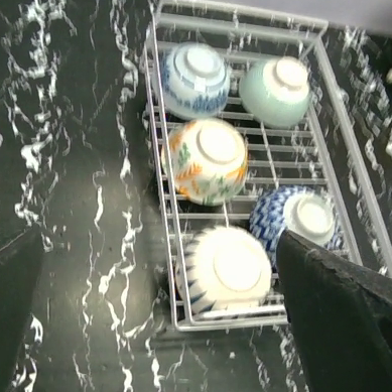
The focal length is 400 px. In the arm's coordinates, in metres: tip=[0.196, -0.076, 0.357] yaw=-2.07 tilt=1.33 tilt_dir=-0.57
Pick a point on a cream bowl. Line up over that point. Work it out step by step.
Cream bowl: pixel (225, 270)
Going straight down, the gripper lands at: (83, 330)
Offset right in the image ~ 0.135 m
Offset up in the image ~ 0.054 m
Image right, in the arm's axes = (cos(yaw), sin(yaw)) = (cos(-2.07), sin(-2.07)) = (-0.479, -0.878)
Image up, in the arm's axes = (-sin(yaw), cos(yaw)) = (0.878, -0.479)
Move = offset right * image right + offset up * image up = 0.135 * (-0.479, -0.878) + 0.054 * (0.878, -0.479) = (-0.017, -0.144) m
Target = tip + move = (0.196, -0.076) + (-0.017, -0.144) = (0.179, -0.220) m
Length of the move = sqrt((-0.017)**2 + (-0.144)**2) = 0.145 m
Already lined up (within 0.02 m)? 0.145 >= 0.02, so no
